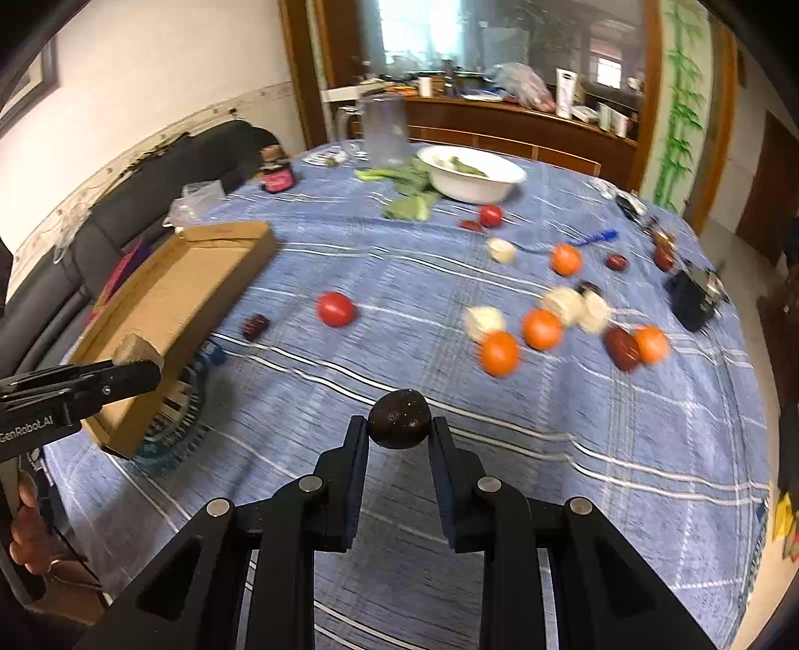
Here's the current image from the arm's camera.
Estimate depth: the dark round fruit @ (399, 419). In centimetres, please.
11
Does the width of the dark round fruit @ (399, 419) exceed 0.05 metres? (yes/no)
No.
